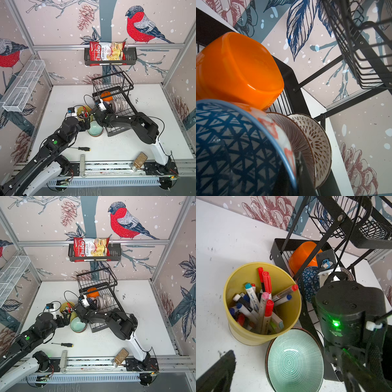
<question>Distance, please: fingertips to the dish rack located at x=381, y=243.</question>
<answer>234 millimetres from the fingertips.</answer>
